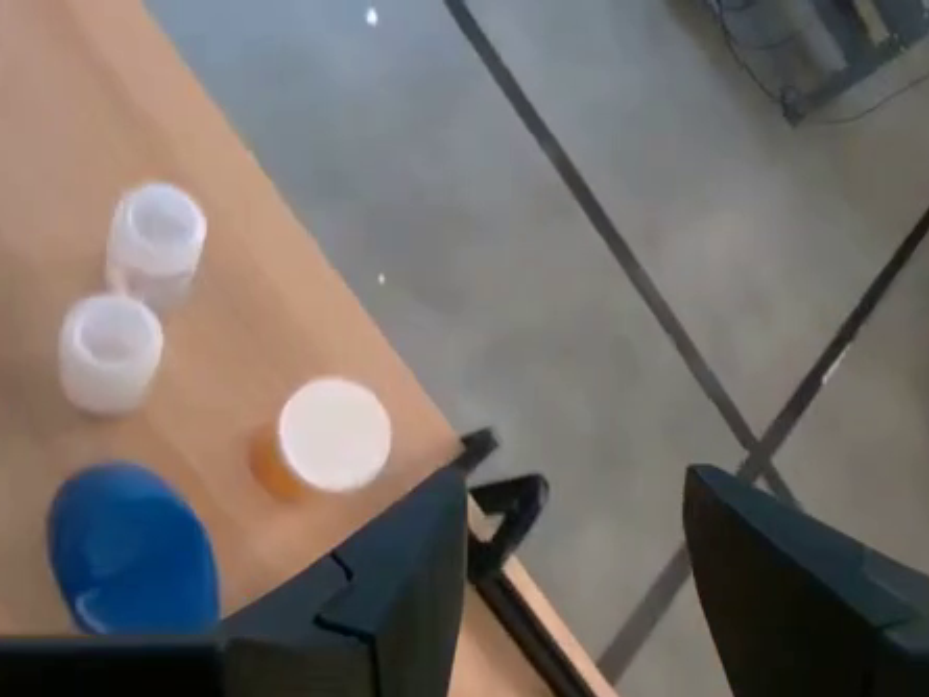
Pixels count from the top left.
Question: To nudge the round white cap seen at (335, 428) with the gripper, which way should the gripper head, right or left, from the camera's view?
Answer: left

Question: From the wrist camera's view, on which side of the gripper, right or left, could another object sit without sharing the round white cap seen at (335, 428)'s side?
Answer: right

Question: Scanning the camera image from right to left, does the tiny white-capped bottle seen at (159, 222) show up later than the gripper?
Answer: yes

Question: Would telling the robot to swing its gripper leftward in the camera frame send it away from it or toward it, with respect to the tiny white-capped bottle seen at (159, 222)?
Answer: toward it

